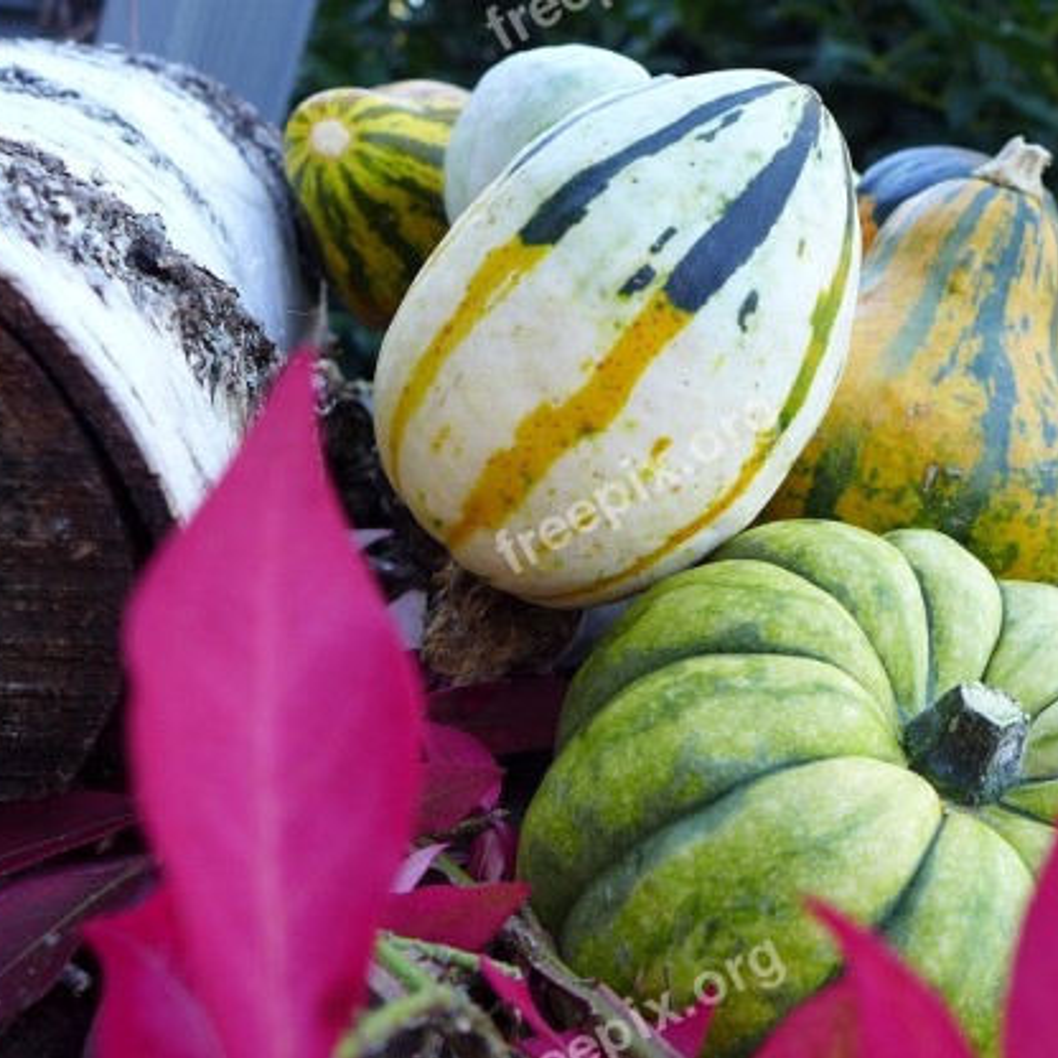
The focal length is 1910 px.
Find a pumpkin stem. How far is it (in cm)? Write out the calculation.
Location: (970, 743)
Edge pixels: (919, 771), (1026, 713)
Span in the image = √((1026 - 919)² + (771 - 713)²) = 122 px
True span ≈ 1.6 cm
Depth = focal length × true span / span in the image = 1910 × 1.6 / 122 = 25.0 cm
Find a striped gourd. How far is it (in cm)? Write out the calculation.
Location: (626, 336)
Edge pixels: (459, 560), (810, 92)
Span in the image = √((810 - 459)² + (560 - 92)²) = 585 px
True span ≈ 8.5 cm
Depth = focal length × true span / span in the image = 1910 × 8.5 / 585 = 27.8 cm
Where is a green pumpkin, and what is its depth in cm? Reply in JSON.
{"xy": [820, 774], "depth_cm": 24.9}
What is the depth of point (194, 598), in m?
0.138
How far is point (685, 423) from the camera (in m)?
0.276
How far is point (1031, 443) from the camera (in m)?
0.340
